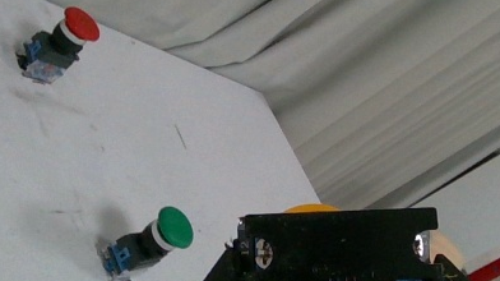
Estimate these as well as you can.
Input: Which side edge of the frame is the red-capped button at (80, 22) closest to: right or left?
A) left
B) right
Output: A
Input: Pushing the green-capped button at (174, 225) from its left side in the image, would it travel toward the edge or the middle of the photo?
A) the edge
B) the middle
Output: B
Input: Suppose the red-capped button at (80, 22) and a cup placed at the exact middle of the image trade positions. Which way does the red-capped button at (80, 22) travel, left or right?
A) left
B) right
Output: B
